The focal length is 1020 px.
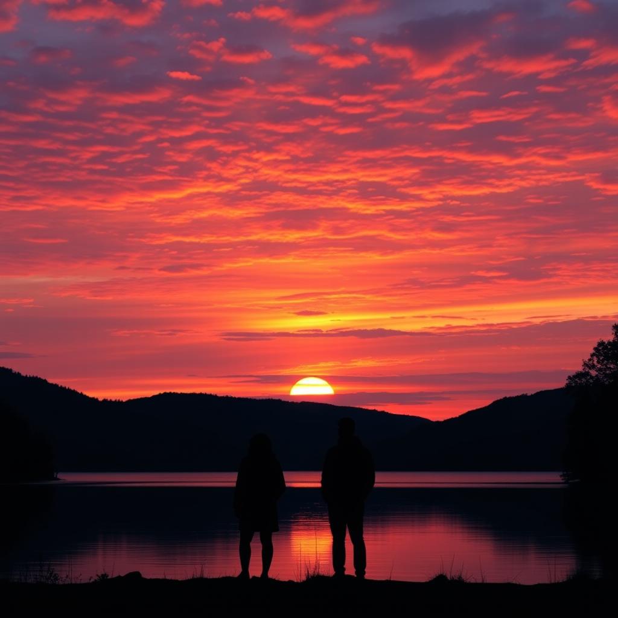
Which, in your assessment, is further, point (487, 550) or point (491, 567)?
point (487, 550)

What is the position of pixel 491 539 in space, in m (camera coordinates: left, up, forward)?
(-7.53, -9.52, 42.03)

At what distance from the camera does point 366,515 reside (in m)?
60.9

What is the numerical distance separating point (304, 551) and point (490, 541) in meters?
8.57

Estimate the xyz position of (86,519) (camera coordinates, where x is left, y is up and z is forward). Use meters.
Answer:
(12.83, -12.13, 58.75)

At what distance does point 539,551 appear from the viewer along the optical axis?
35875 millimetres

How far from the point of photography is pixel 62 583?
2086 cm

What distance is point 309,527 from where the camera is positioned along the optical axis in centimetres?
5147

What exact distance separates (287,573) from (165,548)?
974cm

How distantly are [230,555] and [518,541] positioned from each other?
40.0 ft

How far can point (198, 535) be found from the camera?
148ft

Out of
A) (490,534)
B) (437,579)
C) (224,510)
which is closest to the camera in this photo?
(437,579)

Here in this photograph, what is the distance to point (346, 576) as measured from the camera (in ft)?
59.9

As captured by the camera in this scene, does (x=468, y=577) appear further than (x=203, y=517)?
No

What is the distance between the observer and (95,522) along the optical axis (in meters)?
55.7

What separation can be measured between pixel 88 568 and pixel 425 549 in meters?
13.3

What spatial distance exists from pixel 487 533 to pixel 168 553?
632 inches

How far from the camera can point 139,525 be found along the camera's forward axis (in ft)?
172

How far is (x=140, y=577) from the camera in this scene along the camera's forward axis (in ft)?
59.1

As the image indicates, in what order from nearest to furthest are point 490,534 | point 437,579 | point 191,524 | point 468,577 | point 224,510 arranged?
1. point 437,579
2. point 468,577
3. point 490,534
4. point 191,524
5. point 224,510

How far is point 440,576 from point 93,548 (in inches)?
883

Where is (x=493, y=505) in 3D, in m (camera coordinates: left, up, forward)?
(-14.08, -14.96, 77.56)
